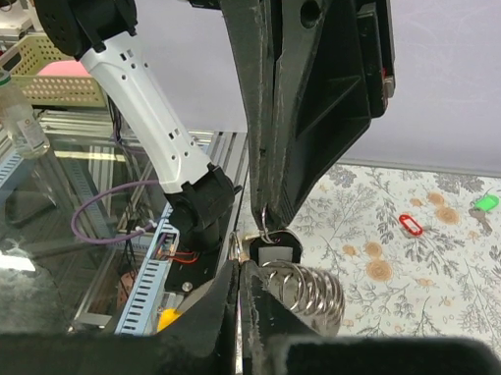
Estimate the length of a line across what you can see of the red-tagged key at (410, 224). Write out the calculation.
True size ≈ 4.6 cm
Opposite edges: (401, 215), (420, 234)
Size in pixels = √((420 − 401)² + (234 − 215)²) = 27 px
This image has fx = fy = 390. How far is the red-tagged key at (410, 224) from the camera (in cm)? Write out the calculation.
Distance = focal length × true size ÷ size in pixels = 390 × 4.6 ÷ 27 = 66.4 cm
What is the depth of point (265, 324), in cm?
8.4
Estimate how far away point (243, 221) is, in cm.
66.5
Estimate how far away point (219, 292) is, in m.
0.107
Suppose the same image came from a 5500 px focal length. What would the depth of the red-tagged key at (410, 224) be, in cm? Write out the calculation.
Distance = focal length × true size ÷ size in pixels = 5500 × 4.6 ÷ 27 = 937.0 cm
